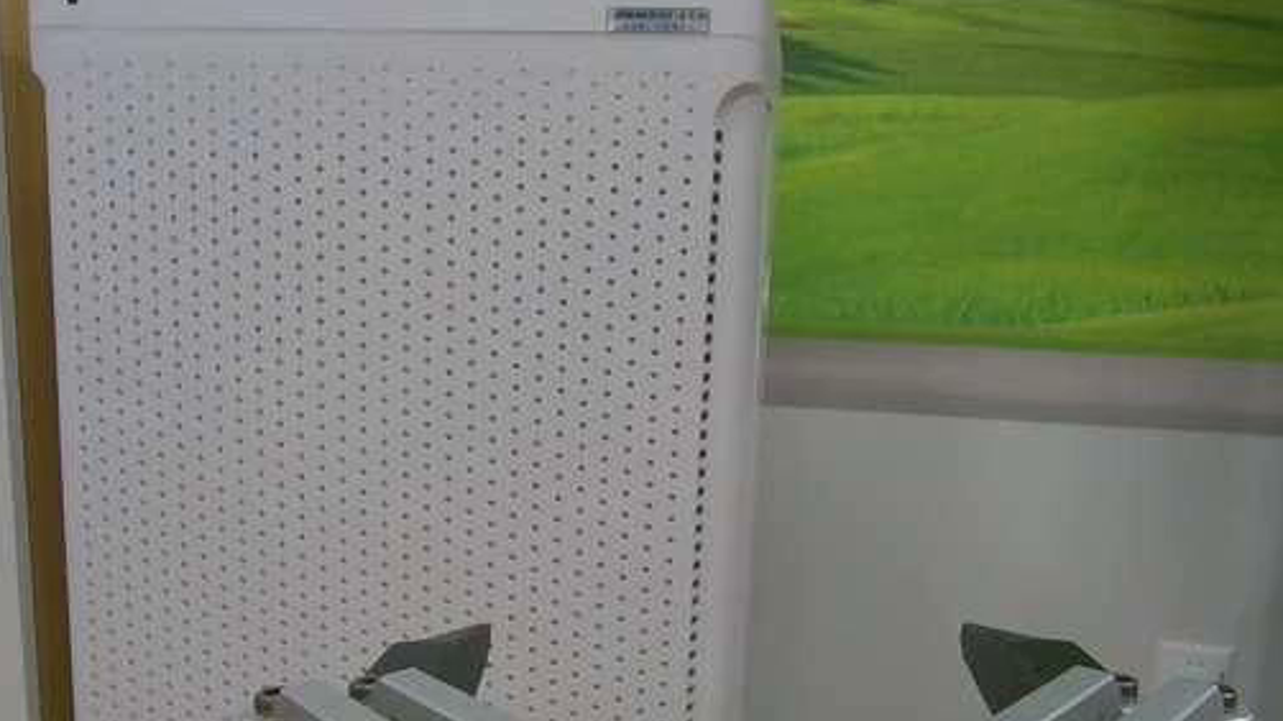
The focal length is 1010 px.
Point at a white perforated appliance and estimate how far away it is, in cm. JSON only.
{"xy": [407, 239], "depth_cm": 73.8}
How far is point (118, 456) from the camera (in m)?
0.806
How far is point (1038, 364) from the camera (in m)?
1.186
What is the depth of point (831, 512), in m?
1.256
